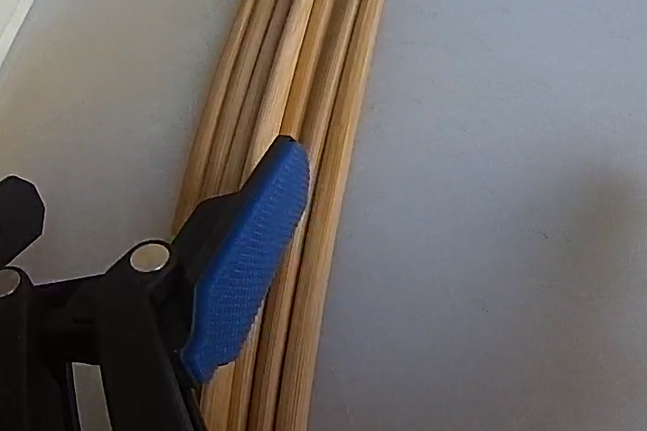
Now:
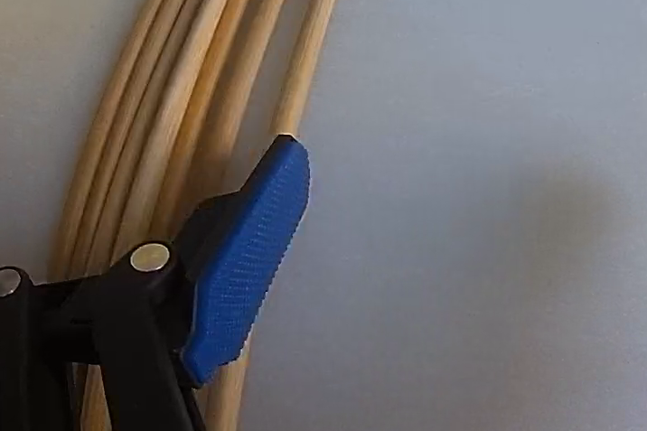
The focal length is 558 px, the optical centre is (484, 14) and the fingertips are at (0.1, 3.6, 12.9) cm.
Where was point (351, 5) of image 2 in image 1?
[414, 23]
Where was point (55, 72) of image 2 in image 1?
[140, 123]
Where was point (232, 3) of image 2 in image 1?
[309, 34]
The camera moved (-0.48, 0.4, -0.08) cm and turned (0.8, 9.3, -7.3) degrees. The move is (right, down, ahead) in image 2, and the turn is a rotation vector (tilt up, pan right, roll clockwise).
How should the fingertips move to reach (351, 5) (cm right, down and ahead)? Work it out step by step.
In image 1: (414, 23)
Lens distortion: too large to triangulate
Depth by eye ≈ 16.2 cm
Right of the camera = (x − centre x) × depth / focal length = (351 − 484) × 16.2 / 558 = -3.9 cm
Down from the camera = (y − centre y) × depth / focal length = (5 − 14) × 16.2 / 558 = -0.3 cm
Offset = (right, down, depth) − fingertips = (-3.9, -0.3, 16.2) − (0.1, 3.6, 12.9) = (-4.0, -3.9, 3.3) cm
Is that point where the fingertips would close? no
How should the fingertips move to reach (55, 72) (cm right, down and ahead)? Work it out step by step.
In image 1: (140, 123)
Lens distortion: too large to triangulate
Depth by eye ≈ 14.0 cm
Right of the camera ≈ -13.8 cm
Down from the camera ≈ 1.9 cm
Offset = (right, down, depth) − fingertips = (-13.8, 1.9, 14.0) − (0.1, 3.6, 12.9) = (-13.9, -1.7, 1.1) cm
Is that point where the fingertips would close? no
